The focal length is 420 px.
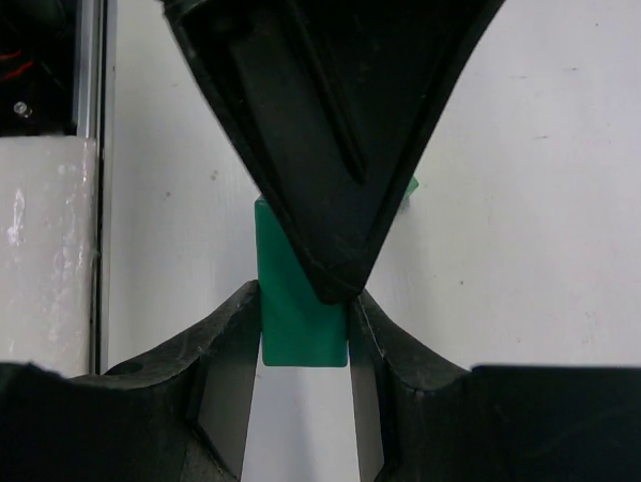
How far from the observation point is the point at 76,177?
33.4 cm

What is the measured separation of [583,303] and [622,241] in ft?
0.232

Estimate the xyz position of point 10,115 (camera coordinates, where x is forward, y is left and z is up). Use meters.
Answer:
(0.338, 0.253, 0.103)

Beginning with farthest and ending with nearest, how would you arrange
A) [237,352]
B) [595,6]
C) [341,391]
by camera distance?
[595,6], [341,391], [237,352]

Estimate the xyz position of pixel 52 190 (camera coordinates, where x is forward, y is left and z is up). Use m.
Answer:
(0.330, 0.212, 0.040)

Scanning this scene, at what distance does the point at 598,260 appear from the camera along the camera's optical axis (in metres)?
0.360

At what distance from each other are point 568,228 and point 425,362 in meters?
0.350

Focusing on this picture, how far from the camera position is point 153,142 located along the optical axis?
0.350 metres

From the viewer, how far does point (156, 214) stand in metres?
0.337

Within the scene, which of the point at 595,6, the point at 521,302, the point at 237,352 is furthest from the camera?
the point at 595,6

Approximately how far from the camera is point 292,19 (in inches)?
3.42

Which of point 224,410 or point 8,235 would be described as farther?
point 8,235

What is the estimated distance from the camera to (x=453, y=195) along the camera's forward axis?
1.190 ft

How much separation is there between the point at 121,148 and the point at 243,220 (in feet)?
0.392

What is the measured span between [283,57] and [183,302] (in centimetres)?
26.5

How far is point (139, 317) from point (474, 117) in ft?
1.094

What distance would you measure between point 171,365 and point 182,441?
0.014 m

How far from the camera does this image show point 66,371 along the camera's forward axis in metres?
0.300

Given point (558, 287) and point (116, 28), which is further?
point (116, 28)

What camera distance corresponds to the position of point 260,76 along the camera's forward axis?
0.094m

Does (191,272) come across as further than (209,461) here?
Yes

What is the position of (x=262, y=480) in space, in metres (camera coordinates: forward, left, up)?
(0.298, 0.041, -0.171)

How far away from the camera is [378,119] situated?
9.9cm
